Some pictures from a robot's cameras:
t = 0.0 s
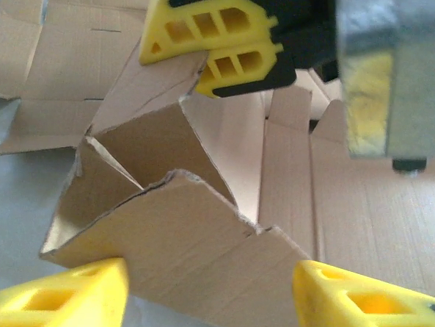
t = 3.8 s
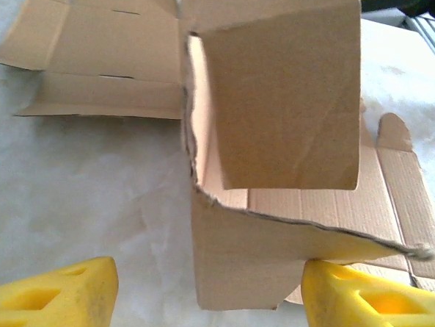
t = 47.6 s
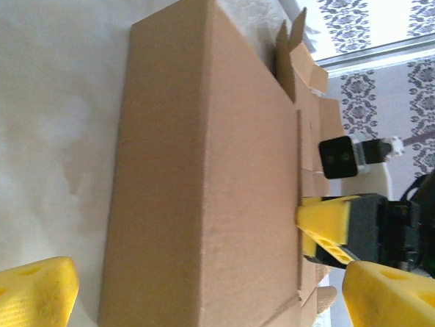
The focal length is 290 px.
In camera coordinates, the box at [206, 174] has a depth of 0.116 metres.
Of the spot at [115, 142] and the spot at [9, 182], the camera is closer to the spot at [9, 182].
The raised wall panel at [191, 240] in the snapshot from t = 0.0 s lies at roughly 0.088 metres from the camera.
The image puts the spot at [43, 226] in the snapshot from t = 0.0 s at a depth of 0.194 metres.
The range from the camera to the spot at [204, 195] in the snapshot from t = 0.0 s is 0.078 metres.
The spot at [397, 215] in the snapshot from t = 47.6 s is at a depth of 0.241 metres.
